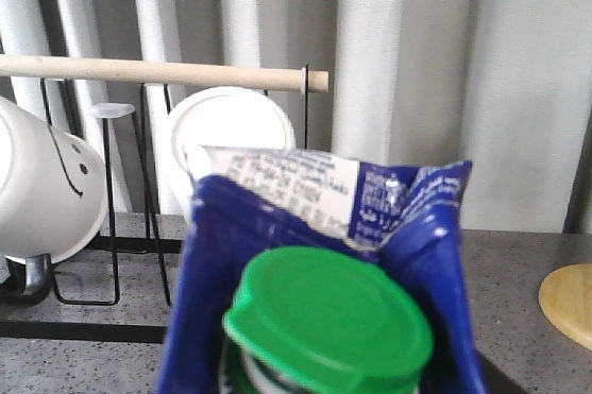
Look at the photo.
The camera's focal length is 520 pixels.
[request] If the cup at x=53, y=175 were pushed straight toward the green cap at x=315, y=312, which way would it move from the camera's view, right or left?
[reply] Right.
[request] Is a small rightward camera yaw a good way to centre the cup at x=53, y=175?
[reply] No.
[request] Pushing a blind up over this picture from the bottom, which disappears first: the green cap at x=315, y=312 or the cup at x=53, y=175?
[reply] The green cap.
